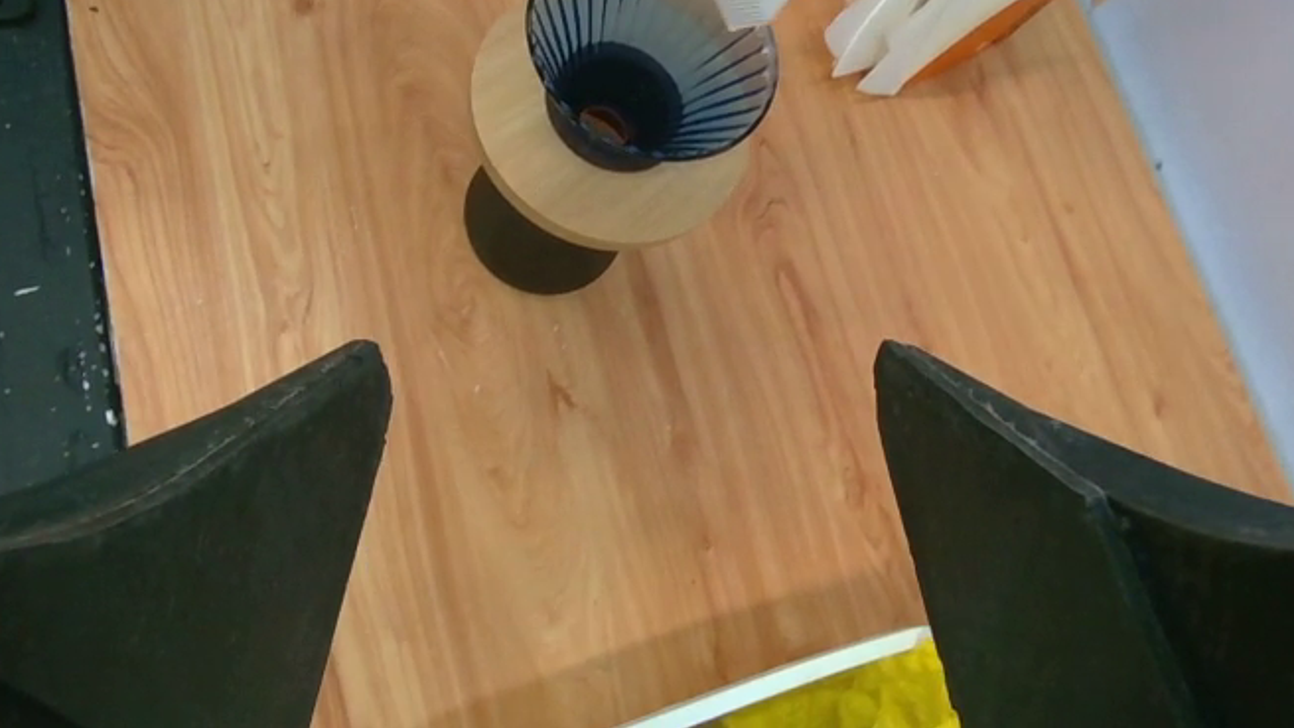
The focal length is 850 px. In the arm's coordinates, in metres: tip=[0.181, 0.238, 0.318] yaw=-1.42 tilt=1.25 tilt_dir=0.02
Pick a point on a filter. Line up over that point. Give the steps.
Filter: pixel (657, 75)
Going straight down, the gripper lands at: (422, 491)
Offset right in the picture ≈ 0.070 m
Offset up in the picture ≈ 0.163 m
Picture right, in the arm's axes = (cos(yaw), sin(yaw)) = (cos(-1.42), sin(-1.42)) = (0.150, -0.989)
Picture up, in the arm's axes = (-sin(yaw), cos(yaw)) = (0.989, 0.150)
Move = offset right × picture right + offset up × picture up = 0.070 × (0.150, -0.989) + 0.163 × (0.989, 0.150) = (0.172, -0.045) m
Target = tip + move = (0.181, 0.238) + (0.172, -0.045) = (0.353, 0.193) m
Length of the move = √(0.172² + (-0.045)²) = 0.178 m
Lined up before the move (within 0.02 m)? 0.178 ≥ 0.02, so no
